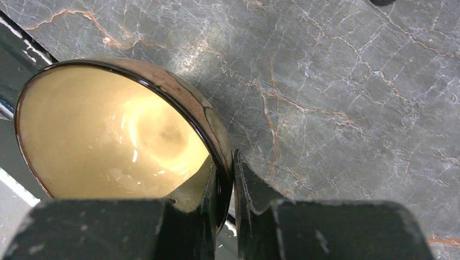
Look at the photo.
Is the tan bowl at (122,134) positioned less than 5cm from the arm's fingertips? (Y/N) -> N
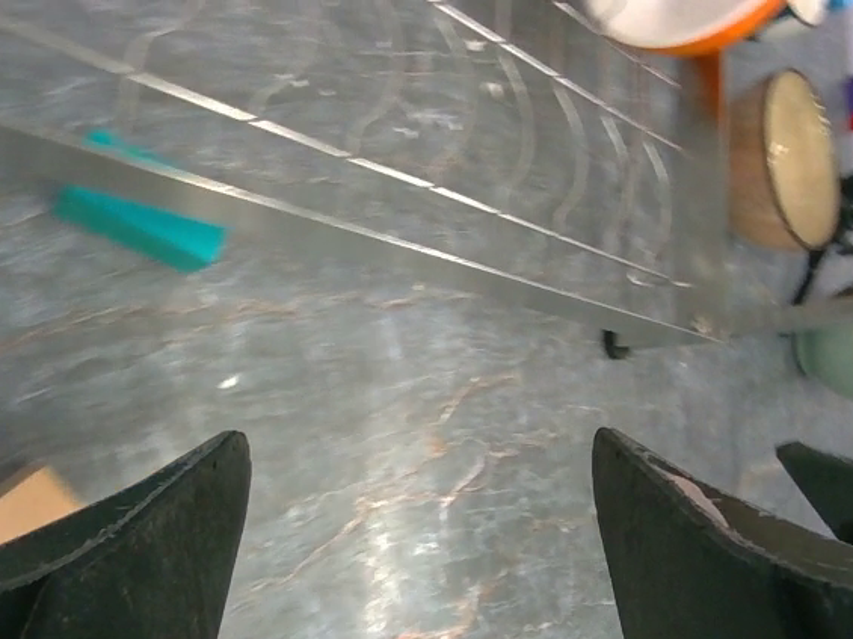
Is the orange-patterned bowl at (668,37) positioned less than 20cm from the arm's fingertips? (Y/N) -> N
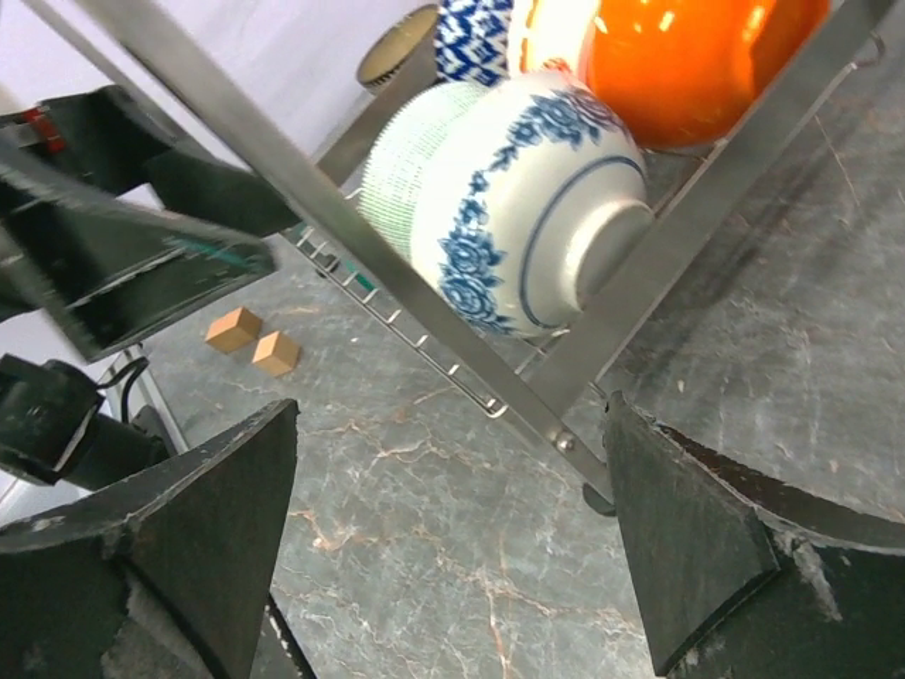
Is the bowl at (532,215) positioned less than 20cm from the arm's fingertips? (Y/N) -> Y
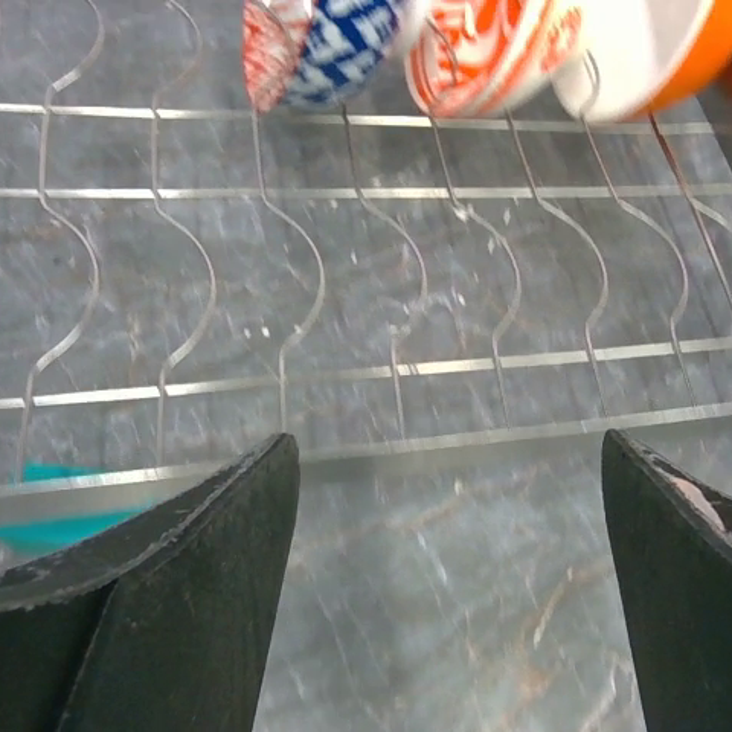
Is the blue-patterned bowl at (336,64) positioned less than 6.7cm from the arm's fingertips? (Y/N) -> N
